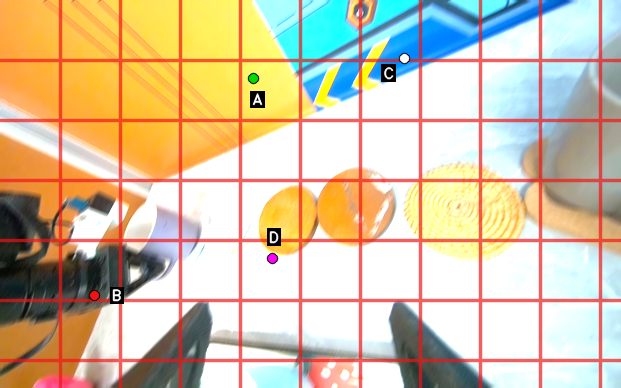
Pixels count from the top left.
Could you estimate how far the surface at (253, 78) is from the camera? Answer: 418mm.
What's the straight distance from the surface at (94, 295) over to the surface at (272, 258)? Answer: 225mm.
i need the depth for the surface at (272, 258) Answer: 341mm.
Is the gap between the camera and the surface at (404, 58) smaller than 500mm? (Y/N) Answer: Y.
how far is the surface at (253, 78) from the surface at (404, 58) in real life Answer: 276mm.
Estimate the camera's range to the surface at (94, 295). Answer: 273mm.
